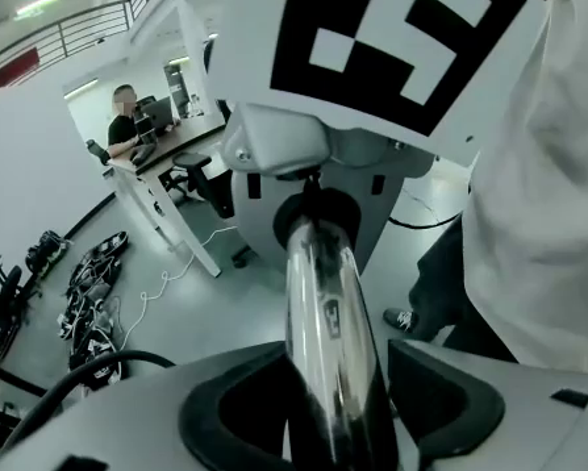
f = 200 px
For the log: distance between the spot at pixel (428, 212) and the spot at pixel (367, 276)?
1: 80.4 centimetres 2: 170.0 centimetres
1

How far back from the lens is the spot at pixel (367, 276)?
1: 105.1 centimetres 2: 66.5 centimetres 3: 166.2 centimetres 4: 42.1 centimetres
1

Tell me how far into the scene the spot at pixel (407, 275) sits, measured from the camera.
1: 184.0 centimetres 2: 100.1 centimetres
2

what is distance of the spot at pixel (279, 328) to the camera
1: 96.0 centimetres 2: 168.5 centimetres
1

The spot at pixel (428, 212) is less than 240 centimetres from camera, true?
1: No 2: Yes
2

